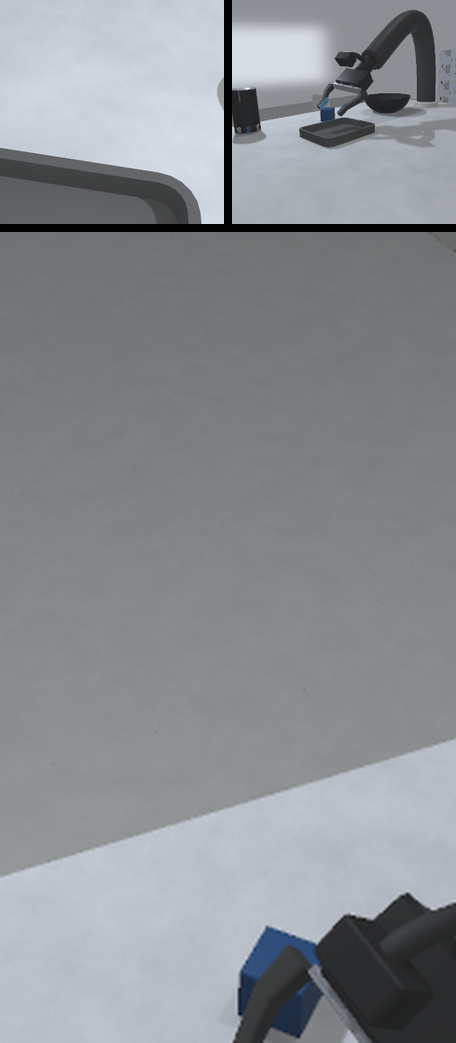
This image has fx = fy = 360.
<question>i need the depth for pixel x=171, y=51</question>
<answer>Roughly 299 millimeters.</answer>
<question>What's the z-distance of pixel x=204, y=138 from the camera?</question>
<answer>Looks like 237 millimeters.</answer>
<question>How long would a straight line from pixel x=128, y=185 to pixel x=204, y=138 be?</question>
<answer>Around 75 millimeters, point to point.</answer>
